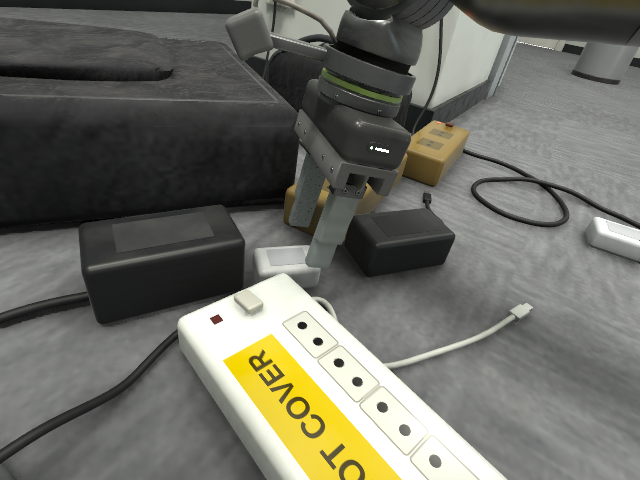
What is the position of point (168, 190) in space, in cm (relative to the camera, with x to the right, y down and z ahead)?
(-16.3, -5.3, 39.4)

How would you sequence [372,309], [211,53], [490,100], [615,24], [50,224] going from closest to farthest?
[615,24] → [372,309] → [50,224] → [211,53] → [490,100]

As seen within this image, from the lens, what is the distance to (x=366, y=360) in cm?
25.4

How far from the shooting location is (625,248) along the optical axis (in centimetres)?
48.4

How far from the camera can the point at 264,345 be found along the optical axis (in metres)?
0.25

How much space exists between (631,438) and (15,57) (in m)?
0.62

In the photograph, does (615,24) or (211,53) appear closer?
(615,24)

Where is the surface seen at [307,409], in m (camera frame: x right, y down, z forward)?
(-0.007, 0.101, 0.219)

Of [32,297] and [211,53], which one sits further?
[211,53]

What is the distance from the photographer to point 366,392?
0.23 meters

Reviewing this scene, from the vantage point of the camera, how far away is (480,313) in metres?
0.36

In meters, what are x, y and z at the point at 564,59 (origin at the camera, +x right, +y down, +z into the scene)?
(1.939, -1.432, 2.910)

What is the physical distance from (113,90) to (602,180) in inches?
33.63

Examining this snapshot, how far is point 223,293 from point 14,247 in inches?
8.07

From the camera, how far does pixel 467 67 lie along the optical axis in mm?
883

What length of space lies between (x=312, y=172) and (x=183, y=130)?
0.462 feet

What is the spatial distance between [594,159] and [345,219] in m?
0.84

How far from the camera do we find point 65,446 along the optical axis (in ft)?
0.71

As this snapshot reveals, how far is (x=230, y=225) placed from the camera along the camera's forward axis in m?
0.32

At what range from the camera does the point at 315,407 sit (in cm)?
22.1

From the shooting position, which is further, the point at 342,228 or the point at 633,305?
the point at 633,305

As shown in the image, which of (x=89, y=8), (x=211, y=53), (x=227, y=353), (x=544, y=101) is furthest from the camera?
(x=89, y=8)

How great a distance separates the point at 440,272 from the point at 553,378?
142 mm
